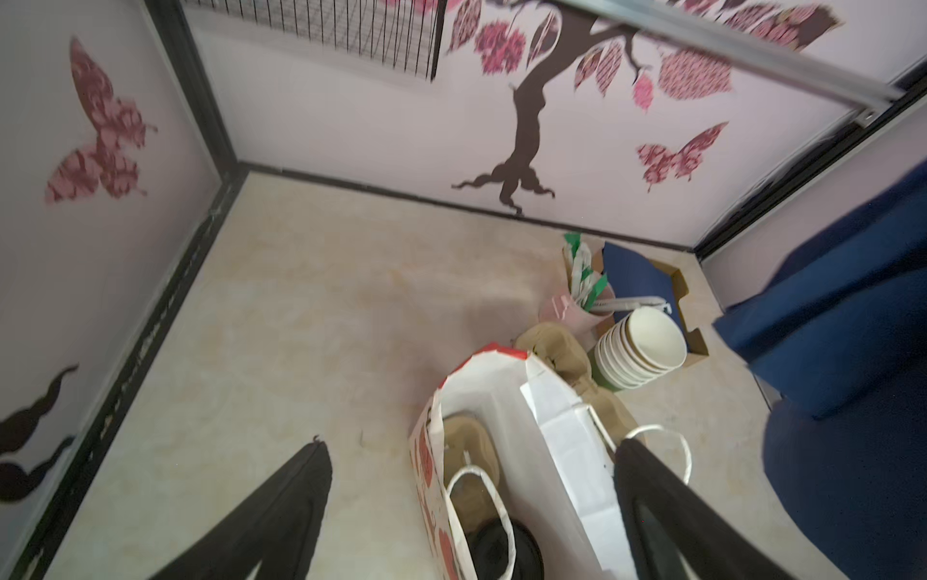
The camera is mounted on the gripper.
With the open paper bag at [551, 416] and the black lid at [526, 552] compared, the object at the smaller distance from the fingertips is the open paper bag.
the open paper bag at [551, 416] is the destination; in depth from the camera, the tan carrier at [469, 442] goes closer
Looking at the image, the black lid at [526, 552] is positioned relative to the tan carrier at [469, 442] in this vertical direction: down.
